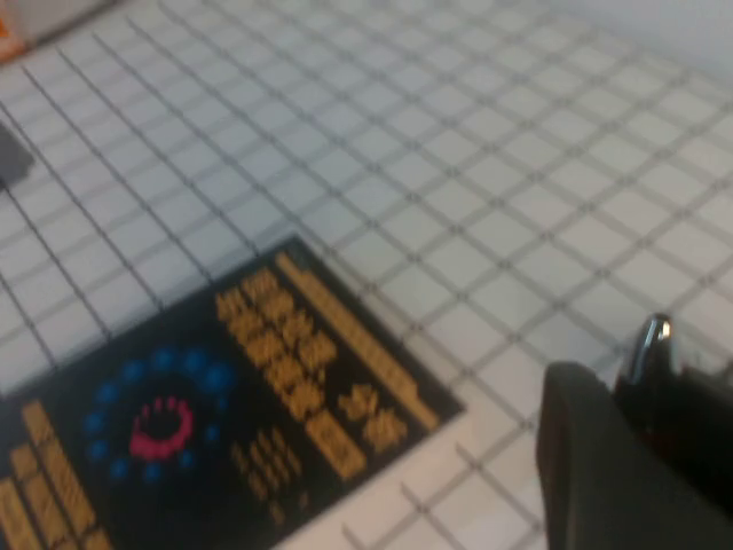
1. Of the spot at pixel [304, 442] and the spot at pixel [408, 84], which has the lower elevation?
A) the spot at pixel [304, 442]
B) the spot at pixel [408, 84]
B
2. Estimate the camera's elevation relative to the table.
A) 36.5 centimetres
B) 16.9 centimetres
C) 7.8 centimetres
A
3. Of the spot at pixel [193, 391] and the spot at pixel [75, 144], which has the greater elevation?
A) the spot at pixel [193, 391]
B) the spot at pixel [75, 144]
A
